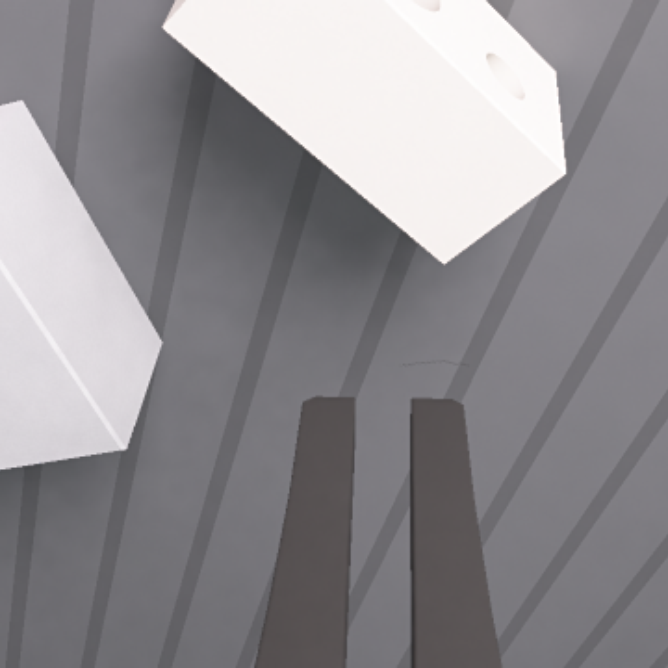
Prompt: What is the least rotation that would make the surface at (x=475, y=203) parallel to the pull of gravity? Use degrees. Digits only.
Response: 90

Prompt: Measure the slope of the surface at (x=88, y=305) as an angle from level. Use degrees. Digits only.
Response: 90

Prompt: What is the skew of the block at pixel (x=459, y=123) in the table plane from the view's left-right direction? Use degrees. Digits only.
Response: 42

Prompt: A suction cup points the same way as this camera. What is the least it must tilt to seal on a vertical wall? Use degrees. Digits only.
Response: 48

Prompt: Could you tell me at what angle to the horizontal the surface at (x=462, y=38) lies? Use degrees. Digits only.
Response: 90

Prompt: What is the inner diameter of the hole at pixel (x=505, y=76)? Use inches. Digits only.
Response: 0.4

